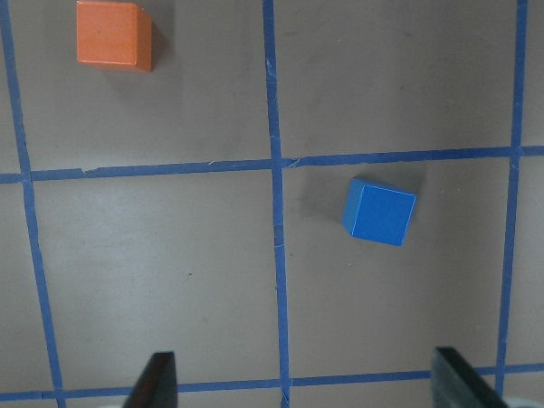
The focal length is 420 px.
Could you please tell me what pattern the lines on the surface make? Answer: The blue lines cross to form a grid of large squares or rectangles.
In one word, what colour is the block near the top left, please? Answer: Orange
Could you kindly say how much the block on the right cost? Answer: The photo can't tell its price.
How far from the camera would you say pixel (191, 179) is in inches? Answer: 16.3
What's the distance from my viewpoint to the blue block @ (379, 212) in inches? Answer: 14.7
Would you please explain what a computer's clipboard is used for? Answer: It temporarily holds copied or cut content so that it can be pasted elsewhere.
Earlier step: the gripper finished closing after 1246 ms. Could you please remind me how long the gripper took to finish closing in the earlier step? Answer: It took 1246 ms.
